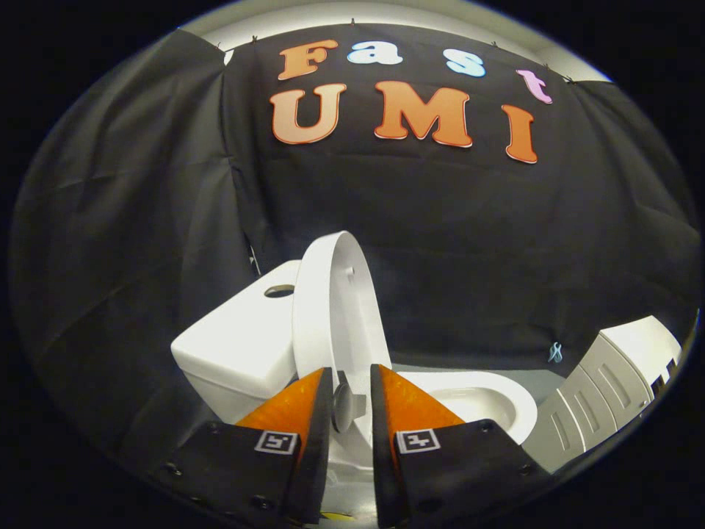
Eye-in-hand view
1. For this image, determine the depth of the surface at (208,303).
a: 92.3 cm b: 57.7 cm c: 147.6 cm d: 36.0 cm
a: 92.3 cm
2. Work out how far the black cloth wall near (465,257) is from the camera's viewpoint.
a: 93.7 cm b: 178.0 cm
a: 93.7 cm
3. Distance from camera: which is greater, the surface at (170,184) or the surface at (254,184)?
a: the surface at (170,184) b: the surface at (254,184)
b: the surface at (254,184)
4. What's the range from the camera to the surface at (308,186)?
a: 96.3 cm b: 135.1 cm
a: 96.3 cm
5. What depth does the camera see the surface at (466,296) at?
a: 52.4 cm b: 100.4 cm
b: 100.4 cm
